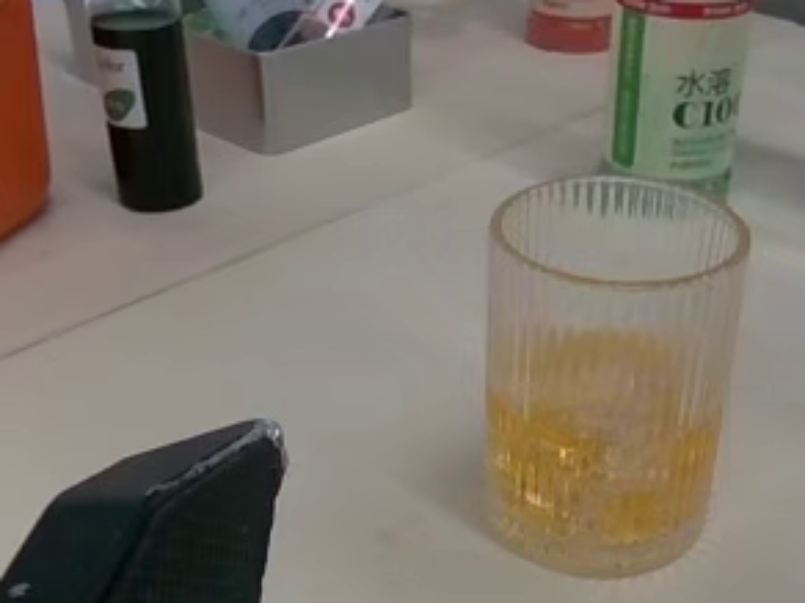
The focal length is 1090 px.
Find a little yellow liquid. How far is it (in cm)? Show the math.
Location: (610, 469)
Endpoints: (489, 452), (715, 452)
Size in the image = 715 - 489 = 226 px
Physical size ~ 6.3 cm
Distance = focal length * physical size / size in the image = 1090 * 6.3 / 226 = 30.4 cm
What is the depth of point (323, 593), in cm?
29.3
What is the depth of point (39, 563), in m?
0.070
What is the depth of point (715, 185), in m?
0.498
